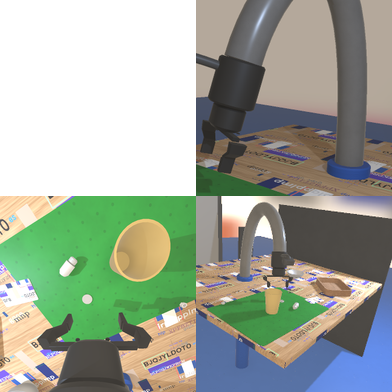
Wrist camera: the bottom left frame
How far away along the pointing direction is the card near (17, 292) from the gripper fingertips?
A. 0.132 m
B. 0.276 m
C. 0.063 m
C
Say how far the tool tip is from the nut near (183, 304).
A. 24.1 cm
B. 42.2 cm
A
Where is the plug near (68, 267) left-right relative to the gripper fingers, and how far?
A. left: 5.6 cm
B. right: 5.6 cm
A
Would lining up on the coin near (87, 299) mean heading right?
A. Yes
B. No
B
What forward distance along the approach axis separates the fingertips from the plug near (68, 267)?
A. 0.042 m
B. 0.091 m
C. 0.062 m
C
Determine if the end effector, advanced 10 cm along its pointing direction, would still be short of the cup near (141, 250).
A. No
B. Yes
A
